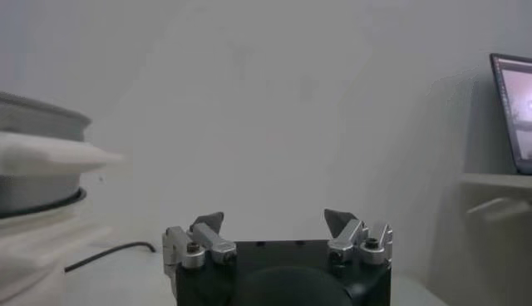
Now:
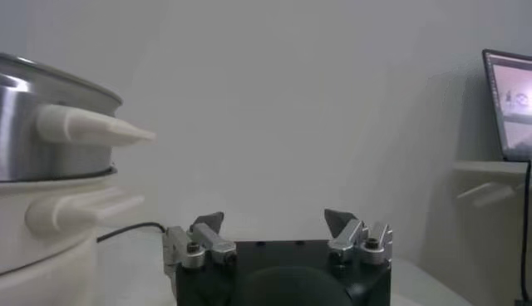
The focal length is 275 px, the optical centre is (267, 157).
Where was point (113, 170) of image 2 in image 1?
[82, 195]
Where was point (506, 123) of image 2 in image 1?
[519, 132]
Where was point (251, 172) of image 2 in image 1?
[246, 187]
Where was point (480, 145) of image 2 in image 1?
[490, 155]
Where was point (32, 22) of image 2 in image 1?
[17, 34]
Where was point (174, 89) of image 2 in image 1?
[165, 100]
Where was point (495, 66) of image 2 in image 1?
[504, 72]
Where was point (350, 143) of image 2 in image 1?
[350, 155]
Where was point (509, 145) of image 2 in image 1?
[523, 156]
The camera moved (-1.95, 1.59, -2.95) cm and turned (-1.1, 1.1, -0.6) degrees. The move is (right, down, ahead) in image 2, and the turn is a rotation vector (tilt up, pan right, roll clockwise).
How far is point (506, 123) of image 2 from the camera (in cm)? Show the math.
In image 1: (519, 132)
Lens distortion: small
Without the rotation = (519, 132) rotated by (1.1, -1.1, 0.6) degrees = (510, 130)
Disparity in y = 130 - 123 = 7 px, too small to triangulate
Depth by eye: about 52.6 cm
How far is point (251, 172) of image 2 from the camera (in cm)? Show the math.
In image 1: (246, 187)
Lens distortion: small
Without the rotation = (246, 187) rotated by (1.1, -1.1, 0.6) degrees = (240, 181)
Disparity in x = 240 - 251 = -11 px
Pixels from centre = 240 - 267 = -27 px
Depth = (focal length * move right - pixels from centre * move ahead) / disparity = (275 * (-1.95) - (-27) * (-2.95)) / (-11) = (-536.25 - 79.65) / (-11) = -615.9 / (-11) = 56.0 cm
